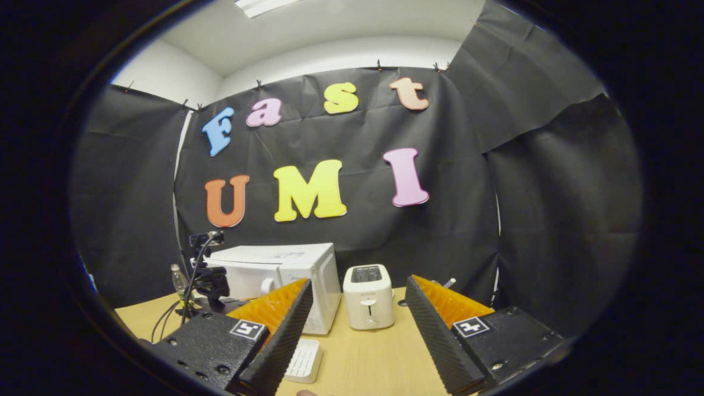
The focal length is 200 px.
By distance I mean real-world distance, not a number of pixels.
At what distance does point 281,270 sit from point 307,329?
0.196 m

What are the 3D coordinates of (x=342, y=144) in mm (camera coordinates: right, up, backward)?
(-44, 291, -898)

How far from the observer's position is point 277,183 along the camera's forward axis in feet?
2.958

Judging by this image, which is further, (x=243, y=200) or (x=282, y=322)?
(x=243, y=200)

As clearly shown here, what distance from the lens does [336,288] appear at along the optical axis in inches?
22.96

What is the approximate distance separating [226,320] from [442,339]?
108 mm

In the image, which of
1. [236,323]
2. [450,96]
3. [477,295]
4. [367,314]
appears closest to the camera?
[236,323]

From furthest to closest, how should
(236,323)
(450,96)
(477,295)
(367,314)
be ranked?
(450,96)
(477,295)
(367,314)
(236,323)

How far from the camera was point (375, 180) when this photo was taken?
2.746ft

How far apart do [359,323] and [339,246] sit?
17.15 inches

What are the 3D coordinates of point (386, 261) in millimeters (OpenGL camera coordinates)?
(148, -305, -770)

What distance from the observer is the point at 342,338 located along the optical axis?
36.9 centimetres

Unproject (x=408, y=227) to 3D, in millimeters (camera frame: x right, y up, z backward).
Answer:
(238, -138, -781)

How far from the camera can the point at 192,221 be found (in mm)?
817

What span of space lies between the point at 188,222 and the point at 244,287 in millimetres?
792

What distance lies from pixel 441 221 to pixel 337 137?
2.154 feet

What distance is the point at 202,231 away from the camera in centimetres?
82.2

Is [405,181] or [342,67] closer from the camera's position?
[405,181]

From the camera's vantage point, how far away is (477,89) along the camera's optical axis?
2.170ft

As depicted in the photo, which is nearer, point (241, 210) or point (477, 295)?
point (477, 295)

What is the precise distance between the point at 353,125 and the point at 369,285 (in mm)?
811

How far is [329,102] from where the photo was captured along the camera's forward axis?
0.930 m

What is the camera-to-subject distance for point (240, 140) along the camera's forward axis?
0.959 m
